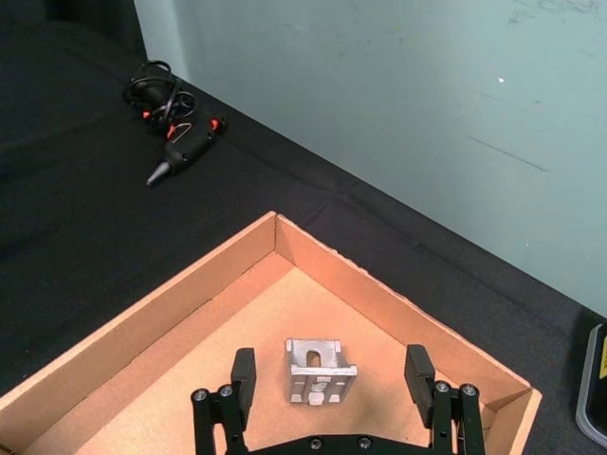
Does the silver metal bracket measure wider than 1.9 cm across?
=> Yes
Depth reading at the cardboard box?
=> About 21.8 cm
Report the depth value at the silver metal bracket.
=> About 19.2 cm
